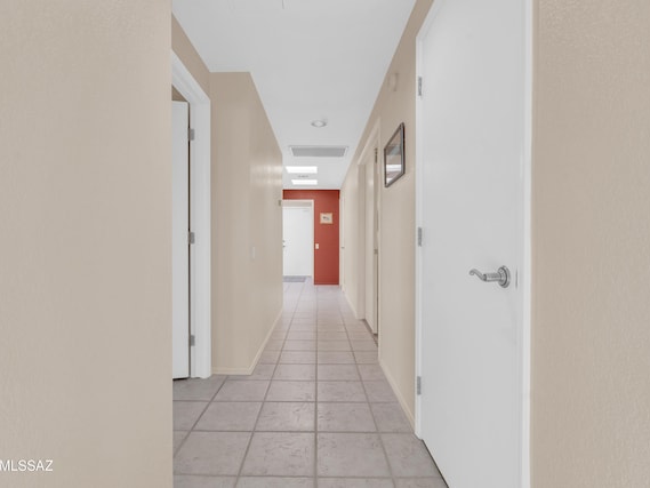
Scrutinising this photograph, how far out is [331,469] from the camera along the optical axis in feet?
5.07

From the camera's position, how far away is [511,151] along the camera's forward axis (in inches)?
38.0

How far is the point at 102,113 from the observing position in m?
0.81

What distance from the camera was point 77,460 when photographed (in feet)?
2.35

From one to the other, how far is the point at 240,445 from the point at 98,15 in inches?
73.3

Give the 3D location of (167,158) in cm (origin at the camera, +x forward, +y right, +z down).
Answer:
(118, -57, -31)

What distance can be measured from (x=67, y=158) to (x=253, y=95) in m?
2.35

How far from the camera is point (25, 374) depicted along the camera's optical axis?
1.96 ft

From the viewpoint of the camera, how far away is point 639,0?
58cm

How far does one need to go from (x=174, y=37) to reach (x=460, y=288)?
213cm

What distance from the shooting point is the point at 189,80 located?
2.25m

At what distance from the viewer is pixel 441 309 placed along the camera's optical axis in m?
1.50

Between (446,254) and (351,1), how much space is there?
4.79 ft

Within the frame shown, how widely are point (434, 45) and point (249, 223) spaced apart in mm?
1763

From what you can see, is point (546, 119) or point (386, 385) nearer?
point (546, 119)

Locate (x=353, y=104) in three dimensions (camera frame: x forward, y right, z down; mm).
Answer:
(3198, 273, -1348)

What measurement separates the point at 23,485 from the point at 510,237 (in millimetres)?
1251

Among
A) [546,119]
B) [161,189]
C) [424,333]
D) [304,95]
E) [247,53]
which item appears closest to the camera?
[546,119]

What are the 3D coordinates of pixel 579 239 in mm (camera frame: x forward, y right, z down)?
(714, 542, -10)

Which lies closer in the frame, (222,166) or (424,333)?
(424,333)

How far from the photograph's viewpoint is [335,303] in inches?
225

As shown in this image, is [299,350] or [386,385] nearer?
[386,385]

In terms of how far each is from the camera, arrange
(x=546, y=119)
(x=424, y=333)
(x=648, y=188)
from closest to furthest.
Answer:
(x=648, y=188) < (x=546, y=119) < (x=424, y=333)
